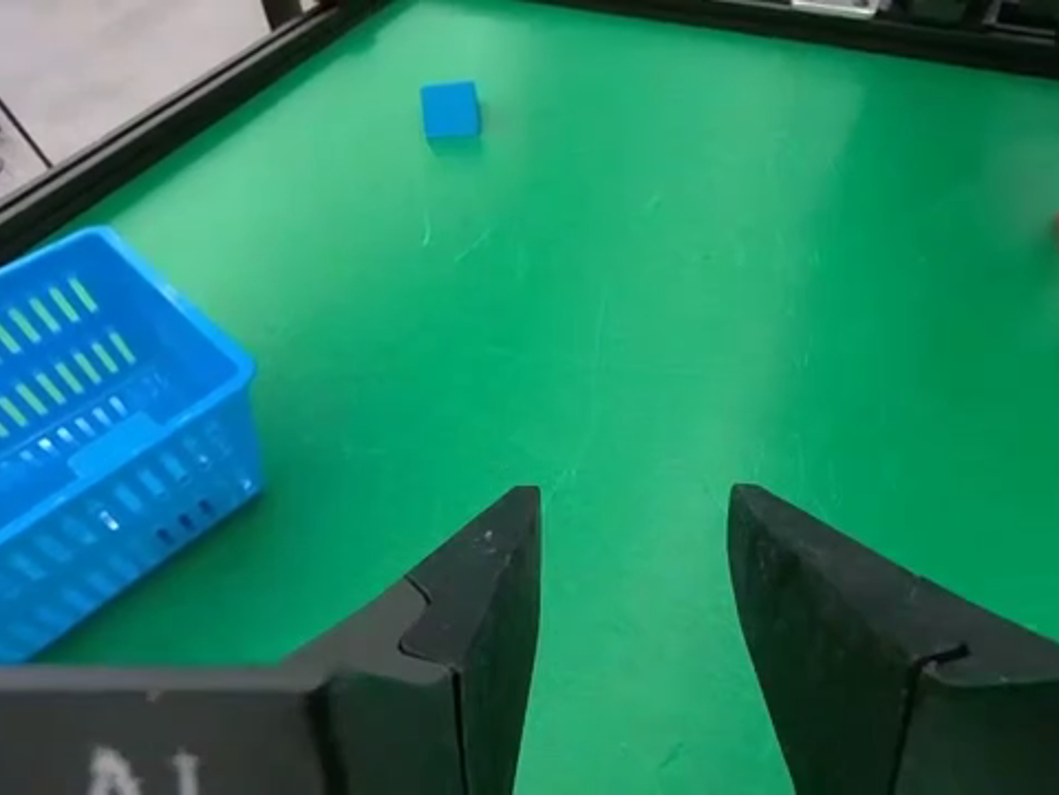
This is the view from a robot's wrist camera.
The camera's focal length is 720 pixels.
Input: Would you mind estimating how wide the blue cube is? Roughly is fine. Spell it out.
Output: three centimetres
